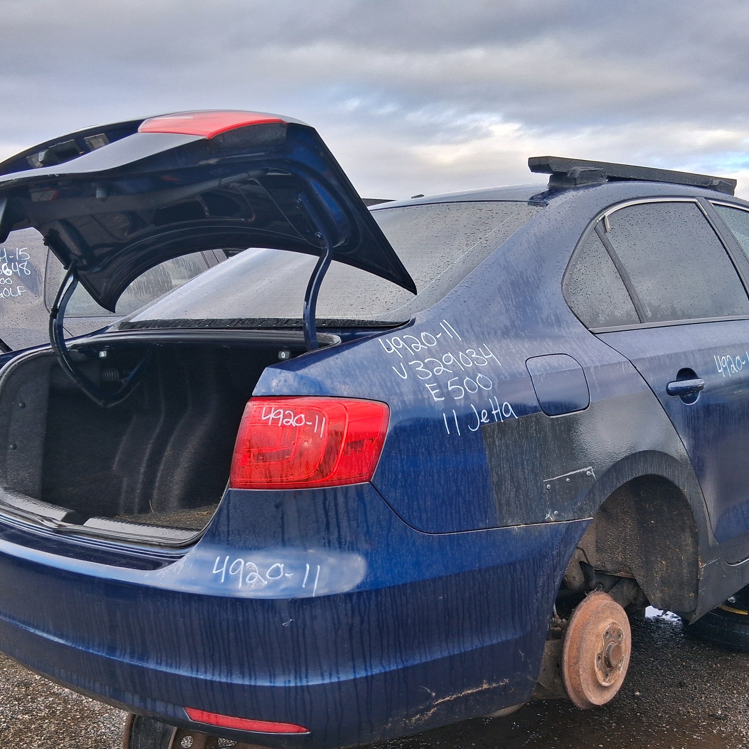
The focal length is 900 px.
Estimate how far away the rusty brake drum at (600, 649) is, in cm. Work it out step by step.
Edges: (596, 591), (596, 706)
Real size ~ 29.1 cm
Size in the image = 706 - 591 = 115 px
Distance from the camera = focal length * real size / size in the image = 900 * 29.1 / 115 = 227.7 cm
